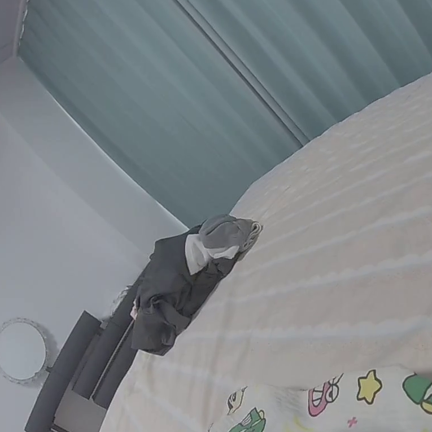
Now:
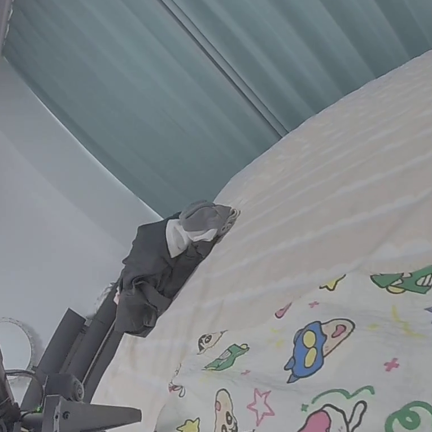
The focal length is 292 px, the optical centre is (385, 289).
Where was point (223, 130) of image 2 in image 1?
[242, 136]
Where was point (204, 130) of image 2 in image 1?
[222, 135]
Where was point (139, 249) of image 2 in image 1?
[157, 266]
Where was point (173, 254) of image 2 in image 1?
[192, 271]
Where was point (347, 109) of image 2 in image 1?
[374, 119]
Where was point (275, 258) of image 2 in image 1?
[308, 295]
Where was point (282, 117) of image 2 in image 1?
[301, 123]
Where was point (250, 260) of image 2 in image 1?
[278, 291]
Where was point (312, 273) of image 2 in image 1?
[356, 324]
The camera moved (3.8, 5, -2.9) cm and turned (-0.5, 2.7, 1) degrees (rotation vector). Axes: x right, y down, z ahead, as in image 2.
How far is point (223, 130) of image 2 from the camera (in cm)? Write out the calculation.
In image 1: (242, 136)
Lens distortion: too large to triangulate
Depth by eye ≈ 150.2 cm
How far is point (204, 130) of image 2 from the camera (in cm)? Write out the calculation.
In image 1: (222, 135)
Lens distortion: too large to triangulate
Depth by eye ≈ 150.7 cm
